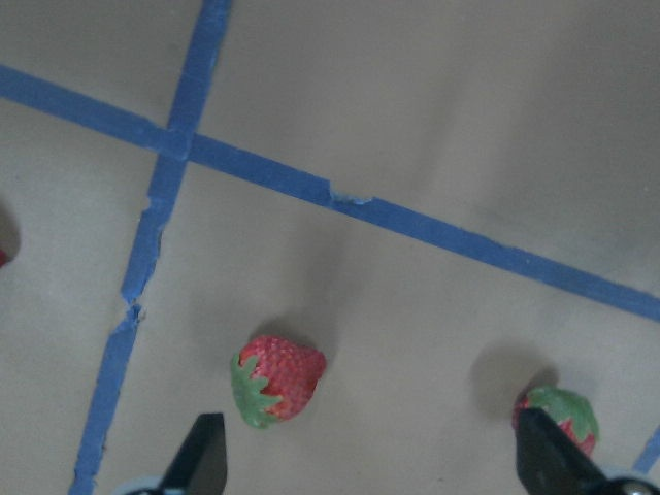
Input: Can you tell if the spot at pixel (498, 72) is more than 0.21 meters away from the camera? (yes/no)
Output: no
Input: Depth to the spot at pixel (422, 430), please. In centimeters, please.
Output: around 21.0 centimeters
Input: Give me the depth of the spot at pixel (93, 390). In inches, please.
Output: around 7.5 inches
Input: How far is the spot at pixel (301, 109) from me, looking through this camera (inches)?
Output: around 6.4 inches
